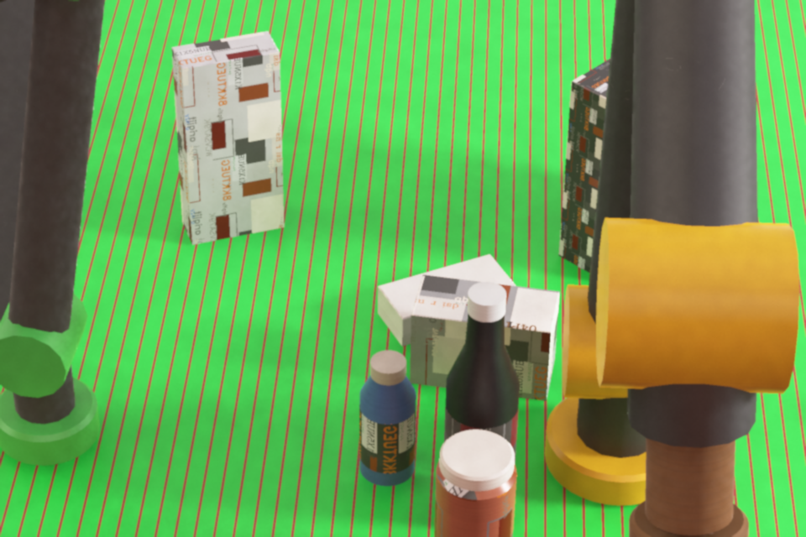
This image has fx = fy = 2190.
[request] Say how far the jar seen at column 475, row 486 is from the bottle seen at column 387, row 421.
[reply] Approximately 0.16 metres
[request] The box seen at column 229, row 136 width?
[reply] Approximately 0.10 metres
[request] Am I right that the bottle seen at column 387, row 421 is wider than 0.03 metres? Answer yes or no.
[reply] Yes
